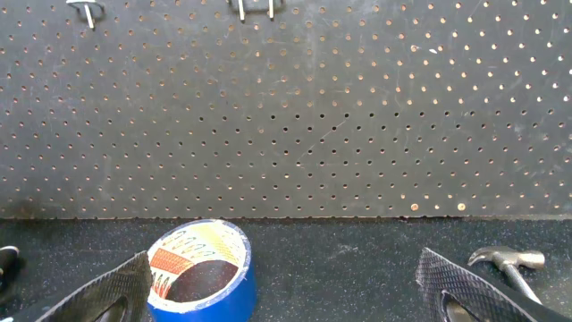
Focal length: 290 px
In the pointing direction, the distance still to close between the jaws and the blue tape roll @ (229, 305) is 6 centimeters.
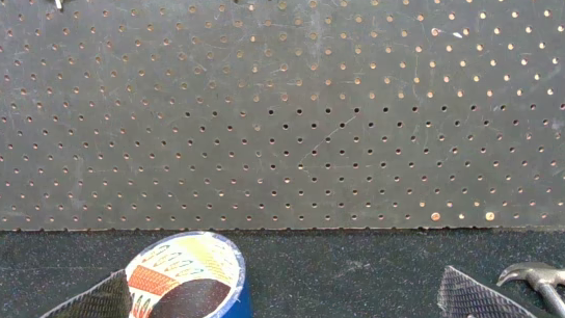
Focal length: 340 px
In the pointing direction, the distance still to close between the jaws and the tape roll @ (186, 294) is 12 centimeters.
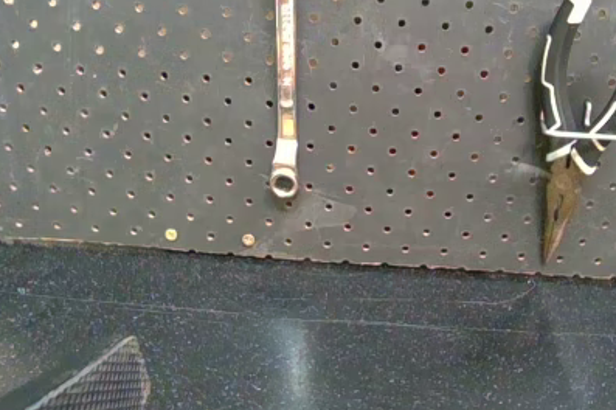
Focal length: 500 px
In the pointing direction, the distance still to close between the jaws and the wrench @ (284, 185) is 21 centimeters.
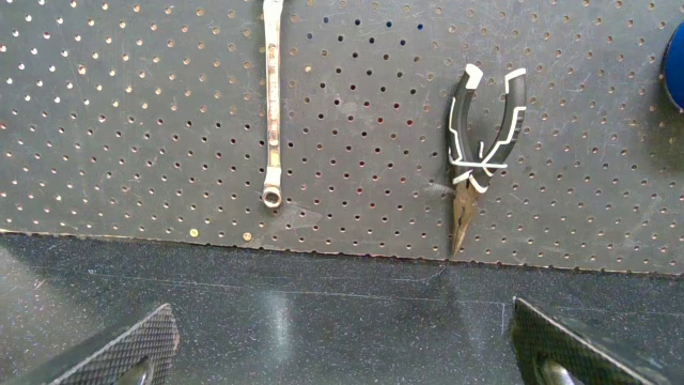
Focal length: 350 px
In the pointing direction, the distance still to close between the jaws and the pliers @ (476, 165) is 19 centimeters.
